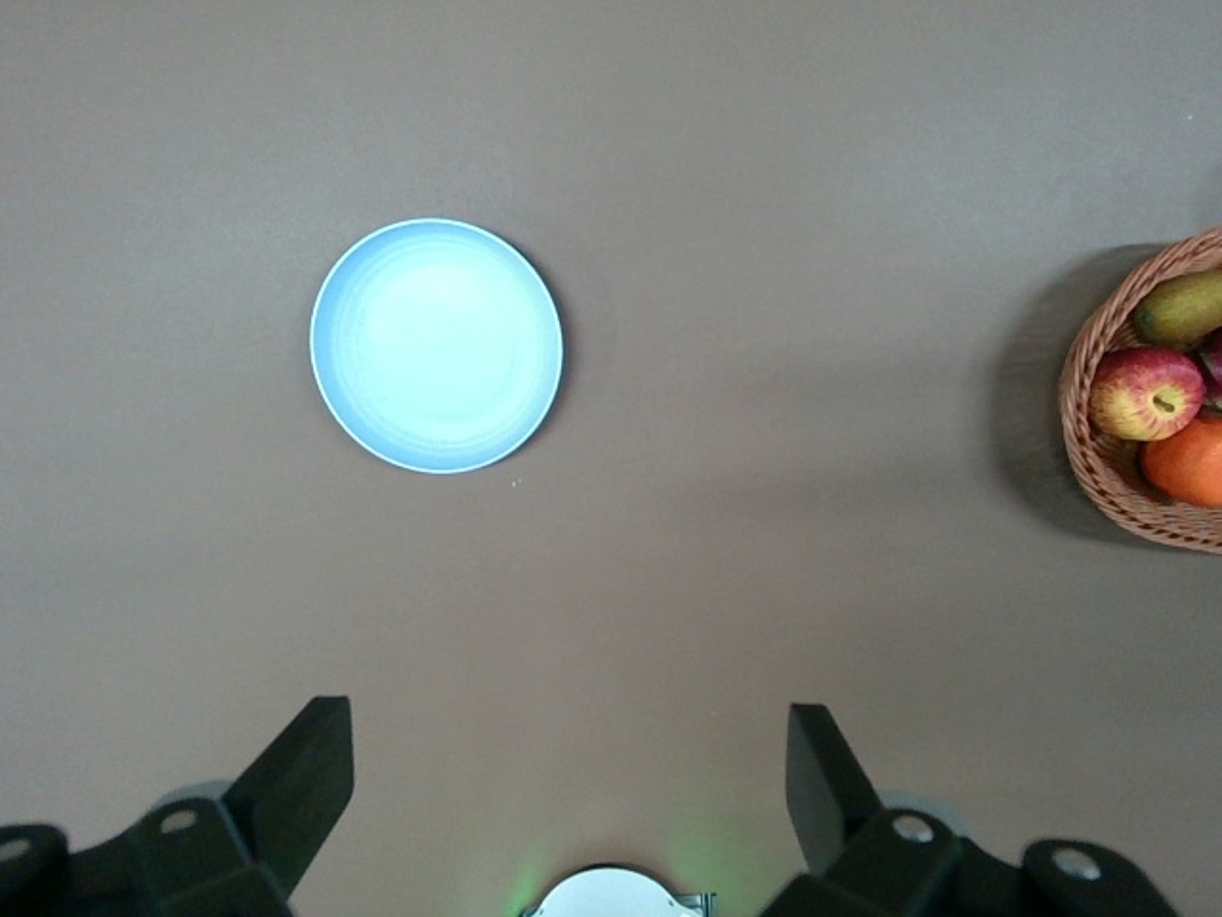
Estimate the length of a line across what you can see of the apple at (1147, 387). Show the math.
Physical size ≈ 7.0 cm
Opposite edges: (1147, 348), (1147, 442)
Size in pixels = 442 − 348 = 94 px
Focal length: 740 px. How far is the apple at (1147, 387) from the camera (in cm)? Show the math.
Depth = focal length × physical size / size in pixels = 740 × 7.0 / 94 = 55.1 cm
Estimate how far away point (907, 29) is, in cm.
55.3
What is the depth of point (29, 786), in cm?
69.0
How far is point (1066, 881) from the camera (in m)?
0.093
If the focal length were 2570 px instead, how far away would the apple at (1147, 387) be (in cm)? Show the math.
Depth = focal length × physical size / size in pixels = 2570 × 7.0 / 94 = 191.4 cm
